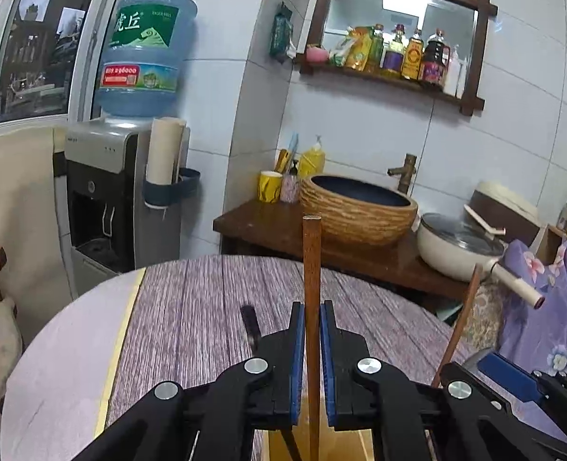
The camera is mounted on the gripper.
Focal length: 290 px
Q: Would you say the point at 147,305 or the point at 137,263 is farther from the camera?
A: point at 137,263
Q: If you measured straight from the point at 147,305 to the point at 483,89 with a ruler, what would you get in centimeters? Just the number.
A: 130.3
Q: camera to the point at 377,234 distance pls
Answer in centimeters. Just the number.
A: 78.1
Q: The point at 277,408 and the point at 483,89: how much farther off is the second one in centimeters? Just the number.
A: 79.3
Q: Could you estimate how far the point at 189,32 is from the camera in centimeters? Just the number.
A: 70.3
